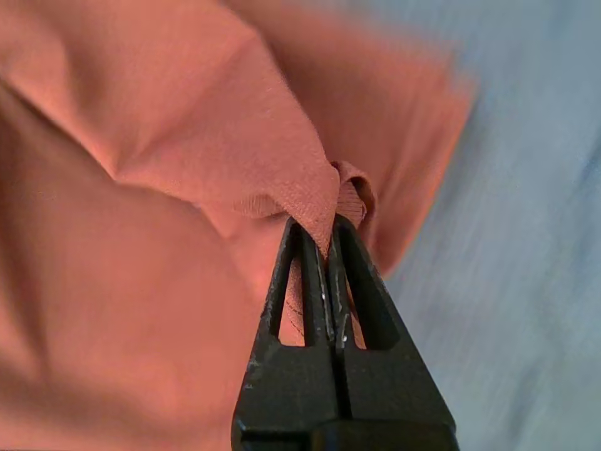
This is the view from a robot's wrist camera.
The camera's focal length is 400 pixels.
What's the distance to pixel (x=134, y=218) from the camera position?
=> roughly 0.194 m
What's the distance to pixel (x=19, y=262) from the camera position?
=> roughly 0.195 m
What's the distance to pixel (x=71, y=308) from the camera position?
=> roughly 0.199 m
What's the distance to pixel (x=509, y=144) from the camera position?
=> roughly 0.191 m
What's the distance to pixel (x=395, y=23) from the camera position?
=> roughly 0.193 m
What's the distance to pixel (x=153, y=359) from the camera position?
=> roughly 0.199 m
